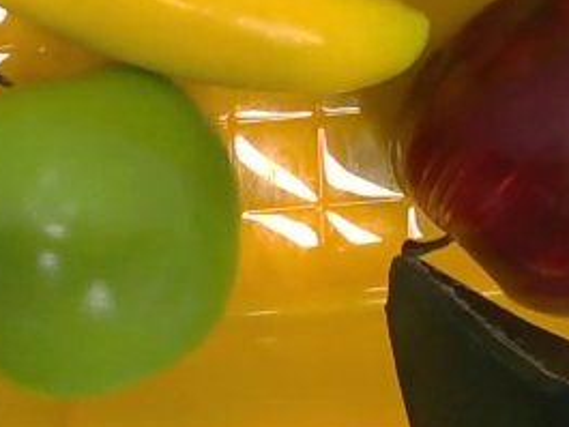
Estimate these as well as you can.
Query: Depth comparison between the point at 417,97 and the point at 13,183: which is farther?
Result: The point at 417,97 sits farther back.
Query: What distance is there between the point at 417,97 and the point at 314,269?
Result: Straight line: 7.2 centimetres.
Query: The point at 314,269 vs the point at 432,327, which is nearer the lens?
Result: The point at 432,327 is closer.
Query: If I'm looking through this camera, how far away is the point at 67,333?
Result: Roughly 17.1 centimetres from the viewpoint.
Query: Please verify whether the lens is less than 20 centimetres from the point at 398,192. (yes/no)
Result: No
